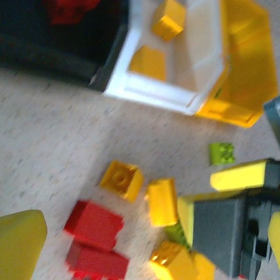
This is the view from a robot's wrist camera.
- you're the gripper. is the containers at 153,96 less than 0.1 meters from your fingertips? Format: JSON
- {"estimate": false}
